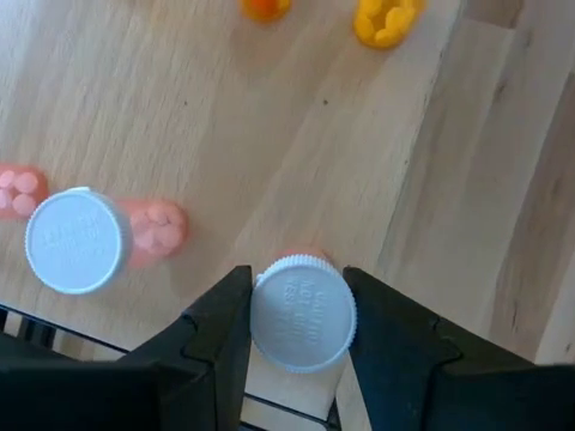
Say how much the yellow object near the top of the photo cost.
I can't tell what the yellow object cost from the photo.

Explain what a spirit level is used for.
A spirit level is used to check whether a surface is perfectly horizontal or vertical.

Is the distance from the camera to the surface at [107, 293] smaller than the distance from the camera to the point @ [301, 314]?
no

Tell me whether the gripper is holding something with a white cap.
Yes, a round white cap is between the gripper's black fingers.

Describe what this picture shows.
A black gripper holds an object with a round white cap above a light wooden surface, with another white-capped item, pinkish-orange bumpy pieces, and orange and yellow objects nearby.

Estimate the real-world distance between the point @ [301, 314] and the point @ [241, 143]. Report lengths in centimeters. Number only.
8.1

